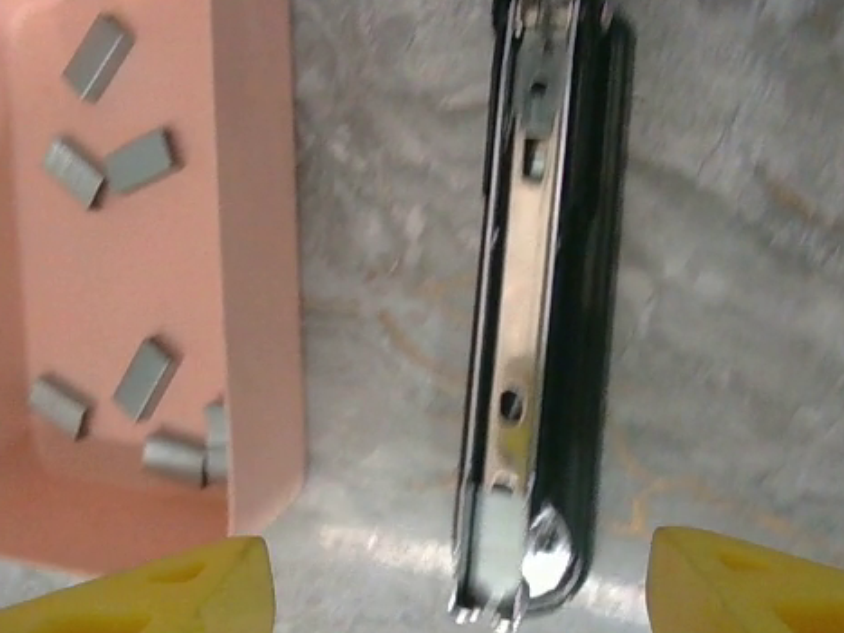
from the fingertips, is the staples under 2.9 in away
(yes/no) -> no
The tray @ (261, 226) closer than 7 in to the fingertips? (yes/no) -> yes
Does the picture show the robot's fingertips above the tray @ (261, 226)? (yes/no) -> no
